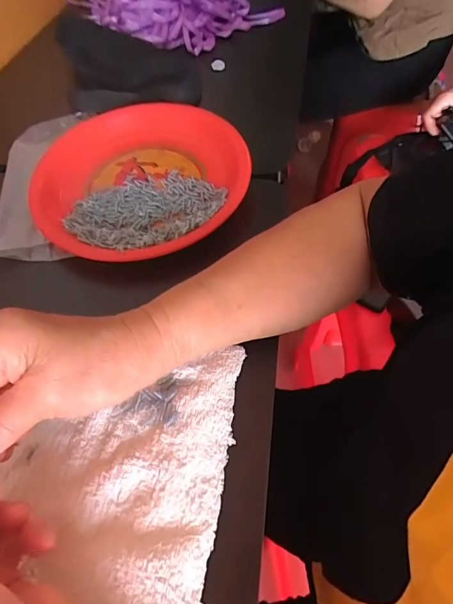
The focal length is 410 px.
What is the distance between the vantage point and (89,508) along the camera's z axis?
0.25 meters

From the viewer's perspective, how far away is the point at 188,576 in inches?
8.91

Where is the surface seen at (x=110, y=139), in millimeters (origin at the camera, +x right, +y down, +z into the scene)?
(-136, -190, 477)

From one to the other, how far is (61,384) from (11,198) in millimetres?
314

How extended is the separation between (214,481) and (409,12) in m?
1.10

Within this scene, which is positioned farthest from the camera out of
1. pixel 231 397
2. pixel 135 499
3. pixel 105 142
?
pixel 105 142

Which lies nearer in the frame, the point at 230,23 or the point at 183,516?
the point at 183,516

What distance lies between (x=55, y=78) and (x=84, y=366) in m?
0.59

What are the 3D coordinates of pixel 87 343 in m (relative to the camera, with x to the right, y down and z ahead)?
(-0.073, 0.022, 0.214)

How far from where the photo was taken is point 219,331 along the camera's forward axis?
268 millimetres

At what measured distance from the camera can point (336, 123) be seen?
111.1 cm

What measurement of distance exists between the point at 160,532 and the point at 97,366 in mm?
108

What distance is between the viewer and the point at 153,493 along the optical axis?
25.1cm

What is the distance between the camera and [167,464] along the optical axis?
0.850 feet

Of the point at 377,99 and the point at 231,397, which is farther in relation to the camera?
the point at 377,99

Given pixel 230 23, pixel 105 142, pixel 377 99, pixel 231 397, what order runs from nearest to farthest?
pixel 231 397, pixel 105 142, pixel 230 23, pixel 377 99

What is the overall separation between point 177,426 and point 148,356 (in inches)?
2.62

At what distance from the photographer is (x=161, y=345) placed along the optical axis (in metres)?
0.24

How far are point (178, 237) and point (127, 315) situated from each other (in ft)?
0.51

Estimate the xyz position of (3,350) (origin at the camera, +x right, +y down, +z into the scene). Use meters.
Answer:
(-0.109, 0.024, 0.199)

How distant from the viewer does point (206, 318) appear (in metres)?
0.26

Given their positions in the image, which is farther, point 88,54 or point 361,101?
point 361,101

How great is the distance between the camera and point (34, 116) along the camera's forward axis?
0.70m
